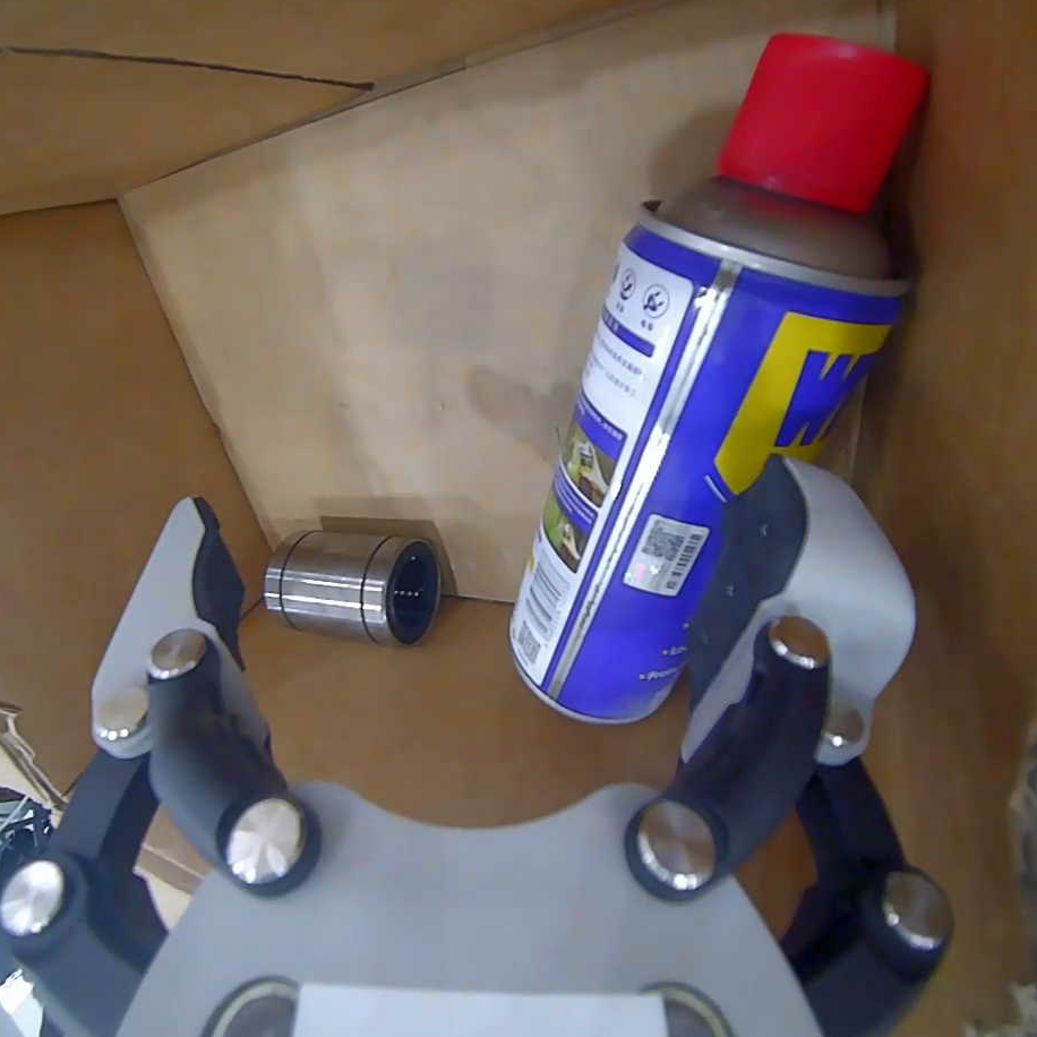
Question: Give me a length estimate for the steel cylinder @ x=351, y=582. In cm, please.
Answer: It measures roughly 8.6 centimeters.

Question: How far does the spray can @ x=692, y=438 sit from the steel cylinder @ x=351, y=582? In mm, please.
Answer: 173 millimeters or so.

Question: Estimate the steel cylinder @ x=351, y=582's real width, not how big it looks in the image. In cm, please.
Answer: Somewhere near 4.7 centimeters.

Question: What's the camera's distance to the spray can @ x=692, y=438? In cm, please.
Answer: 12.2 centimeters from the camera.

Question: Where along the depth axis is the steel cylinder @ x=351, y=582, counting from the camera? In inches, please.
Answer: Approximately 9.6 inches.

